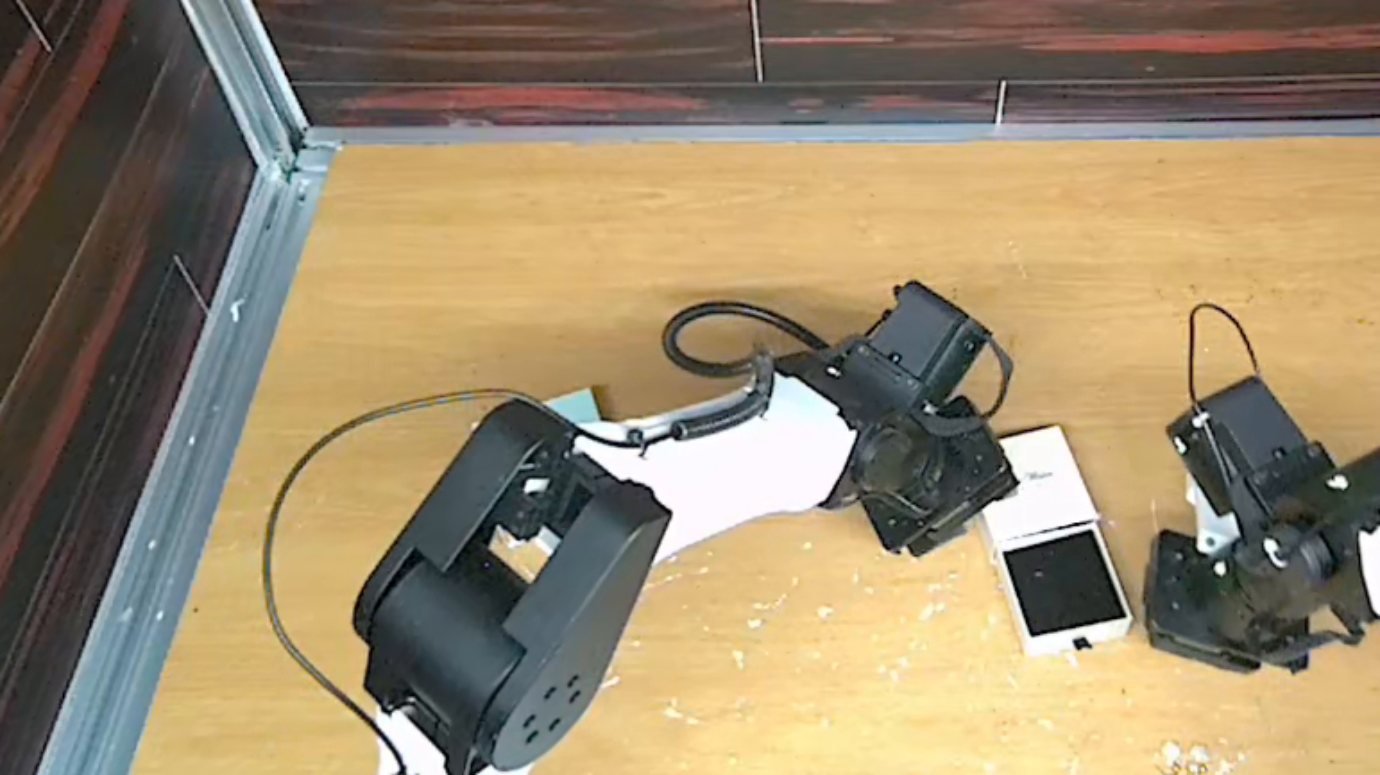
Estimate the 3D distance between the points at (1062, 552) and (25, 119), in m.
0.771
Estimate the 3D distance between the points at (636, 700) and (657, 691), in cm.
1.7
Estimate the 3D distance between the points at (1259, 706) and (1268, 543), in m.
0.285
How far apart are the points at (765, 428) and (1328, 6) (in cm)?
73.3
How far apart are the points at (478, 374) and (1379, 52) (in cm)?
83.7
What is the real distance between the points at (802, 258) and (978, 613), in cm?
35.4
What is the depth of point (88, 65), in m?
0.963
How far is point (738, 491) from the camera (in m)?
0.628
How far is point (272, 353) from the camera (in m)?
1.077
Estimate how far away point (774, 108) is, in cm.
124.5
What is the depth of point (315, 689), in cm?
53.6
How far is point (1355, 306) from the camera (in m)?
1.102
